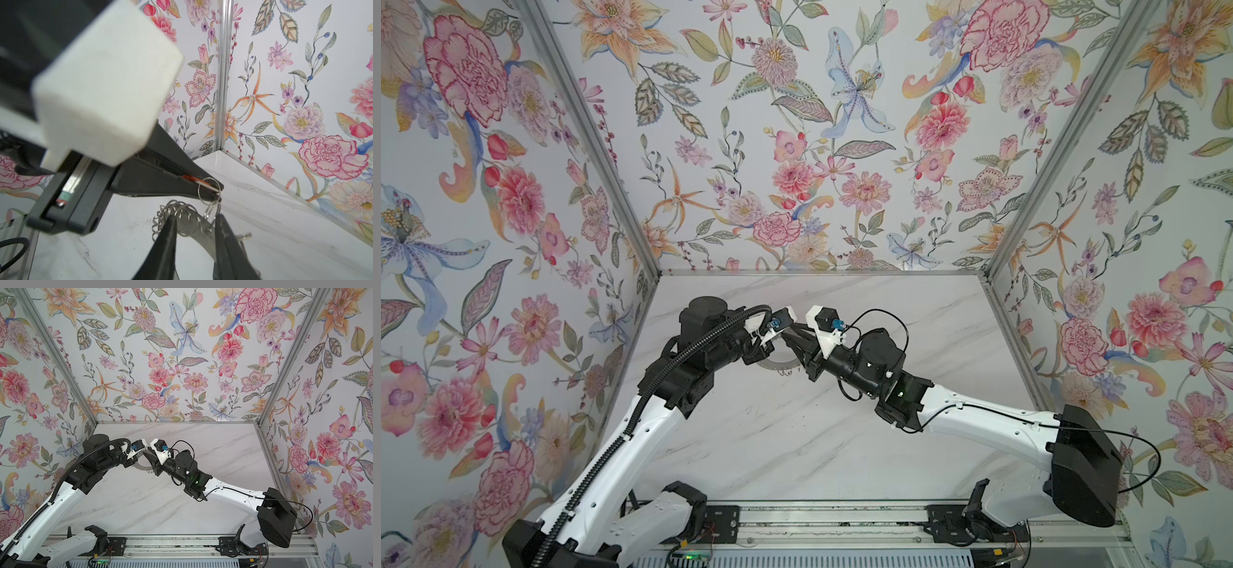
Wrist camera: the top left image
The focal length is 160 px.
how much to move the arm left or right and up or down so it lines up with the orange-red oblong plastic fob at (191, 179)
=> 0.1 centimeters left, 0.8 centimeters up
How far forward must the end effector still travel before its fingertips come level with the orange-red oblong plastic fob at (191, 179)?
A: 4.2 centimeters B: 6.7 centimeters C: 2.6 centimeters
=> C: 2.6 centimeters
